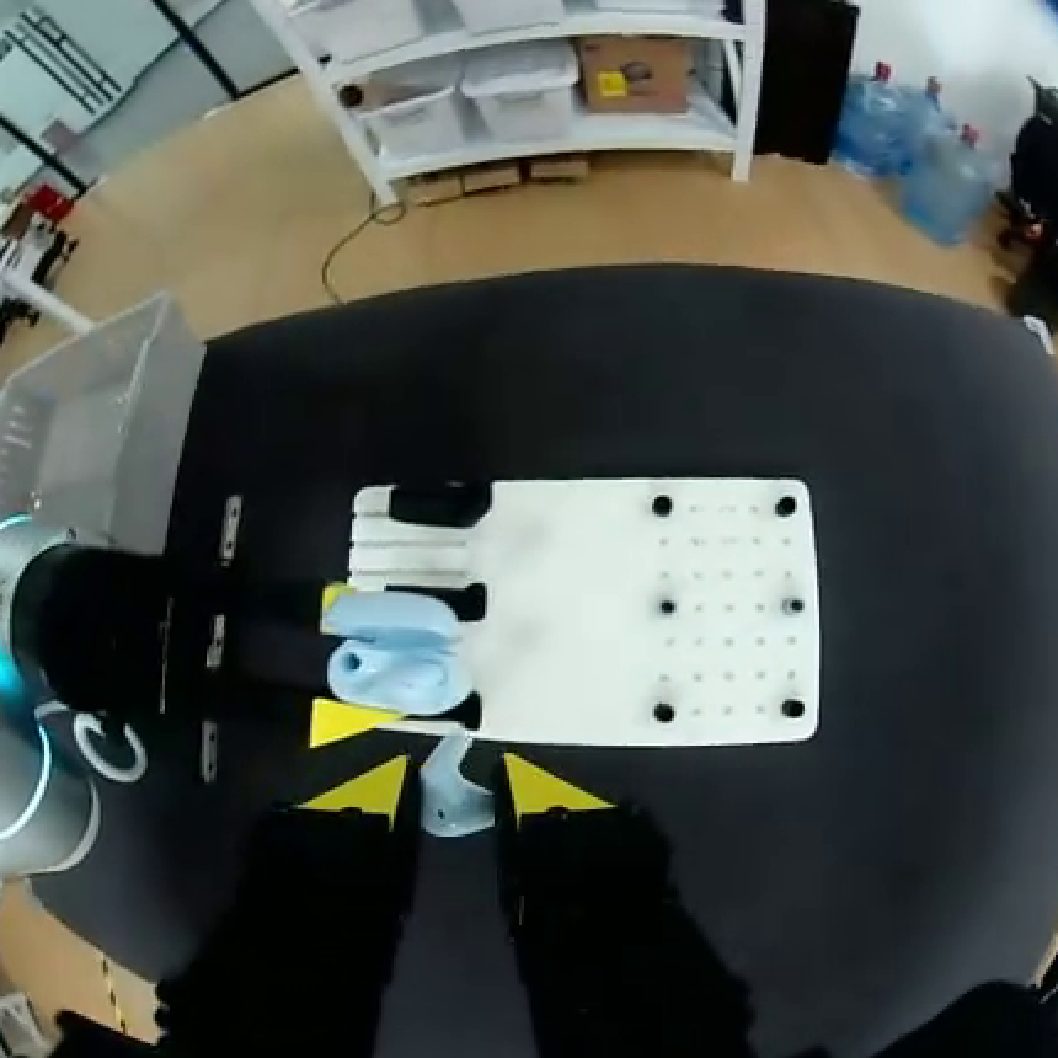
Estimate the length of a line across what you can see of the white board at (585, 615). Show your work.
Actual size: about 15.7 cm
Edge pixels: (585, 481), (585, 744)
Size in pixels = 744 - 481 = 263 px
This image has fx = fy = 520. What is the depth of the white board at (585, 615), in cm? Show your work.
Depth = focal length * actual size / size in pixels = 520 * 15.7 / 263 = 31.0 cm
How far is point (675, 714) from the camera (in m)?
0.274
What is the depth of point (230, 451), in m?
0.391
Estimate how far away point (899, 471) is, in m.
0.263
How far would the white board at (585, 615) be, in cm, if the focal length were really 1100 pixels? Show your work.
Depth = focal length * actual size / size in pixels = 1100 * 15.7 / 263 = 65.7 cm
